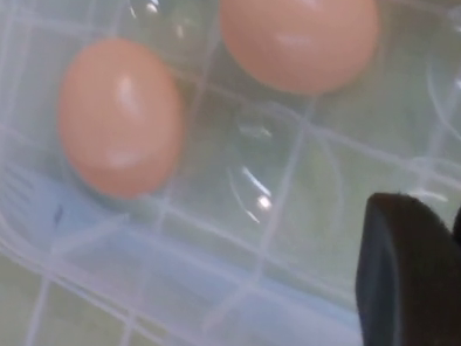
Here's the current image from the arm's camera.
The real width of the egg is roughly 1.6 inches.
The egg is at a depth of 8.7 inches.
